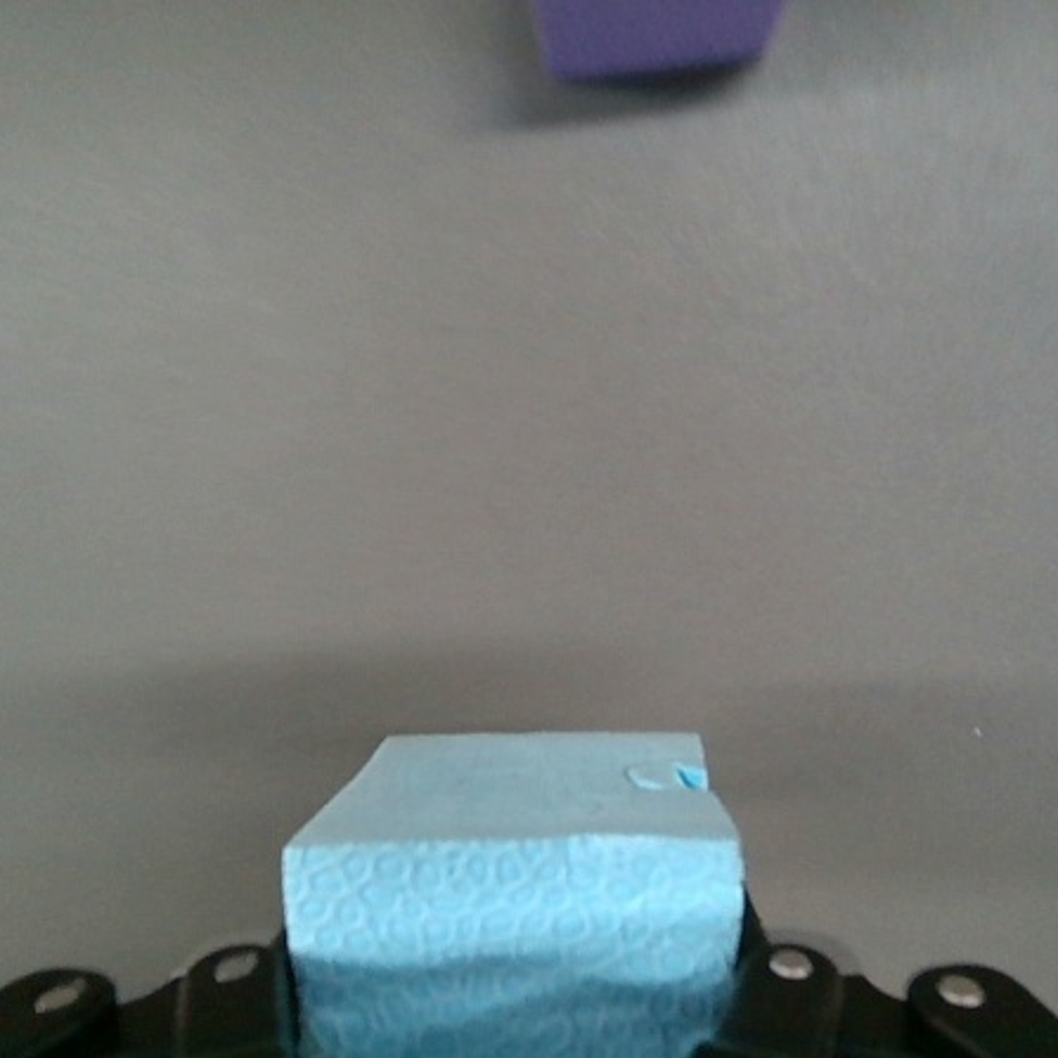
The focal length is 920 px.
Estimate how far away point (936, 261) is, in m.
0.261
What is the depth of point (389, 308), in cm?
26.7
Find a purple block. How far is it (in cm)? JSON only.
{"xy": [654, 36], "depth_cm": 23.7}
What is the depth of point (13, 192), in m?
0.263
